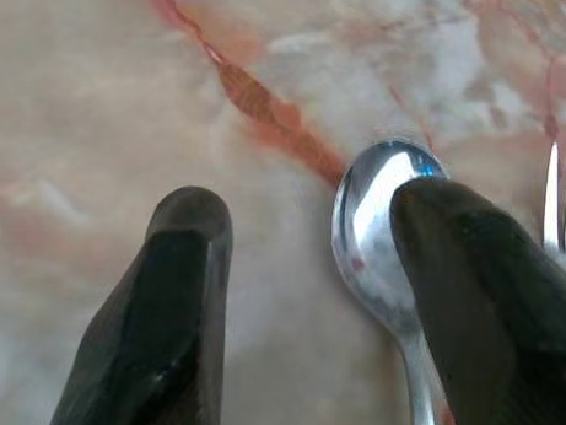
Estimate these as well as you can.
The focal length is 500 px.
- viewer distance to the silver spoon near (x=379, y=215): 14.4 cm
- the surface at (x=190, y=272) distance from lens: 6.6 cm
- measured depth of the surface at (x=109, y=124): 18.6 cm
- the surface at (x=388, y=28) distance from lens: 22.7 cm
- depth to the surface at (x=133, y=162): 17.5 cm
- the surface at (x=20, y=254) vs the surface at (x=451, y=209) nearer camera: The surface at (x=451, y=209)
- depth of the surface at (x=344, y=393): 13.6 cm
